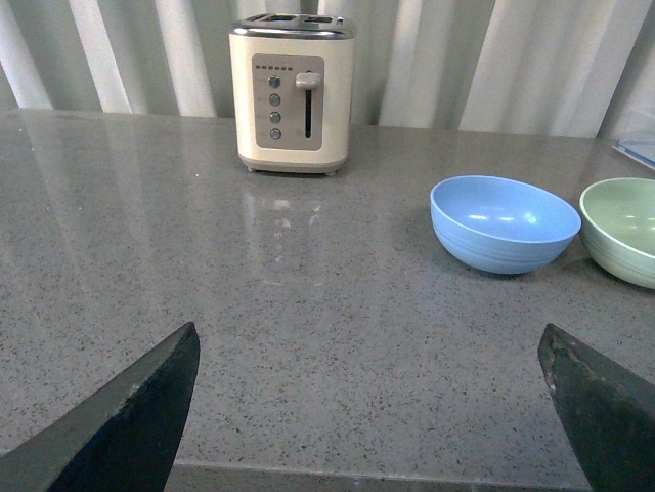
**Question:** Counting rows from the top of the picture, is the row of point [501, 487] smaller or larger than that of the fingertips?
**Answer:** Larger.

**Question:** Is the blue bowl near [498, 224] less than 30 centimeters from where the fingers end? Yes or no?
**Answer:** No.

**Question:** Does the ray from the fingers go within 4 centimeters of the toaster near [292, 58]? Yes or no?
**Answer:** No.

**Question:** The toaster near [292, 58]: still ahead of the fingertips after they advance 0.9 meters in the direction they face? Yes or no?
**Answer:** No.

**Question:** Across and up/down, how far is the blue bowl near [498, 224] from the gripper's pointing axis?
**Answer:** Right: 17.4 centimeters; down: 12.2 centimeters.

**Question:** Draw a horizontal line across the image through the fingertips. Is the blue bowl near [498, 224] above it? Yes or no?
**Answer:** Yes.

